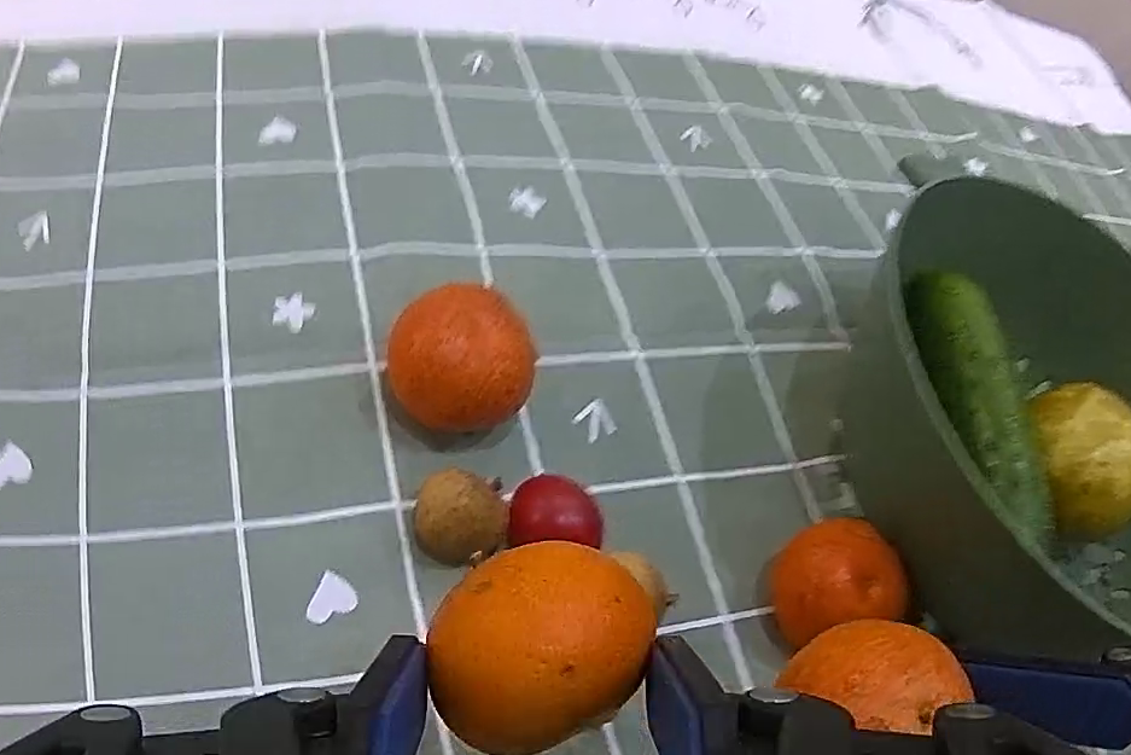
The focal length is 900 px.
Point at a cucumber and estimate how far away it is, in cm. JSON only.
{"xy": [954, 321], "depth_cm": 31.0}
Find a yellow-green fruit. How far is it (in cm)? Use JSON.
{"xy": [1101, 458], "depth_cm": 28.6}
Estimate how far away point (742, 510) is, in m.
0.301
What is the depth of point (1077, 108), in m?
0.575
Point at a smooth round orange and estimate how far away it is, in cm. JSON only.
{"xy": [544, 632], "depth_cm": 13.9}
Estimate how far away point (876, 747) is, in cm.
9.4
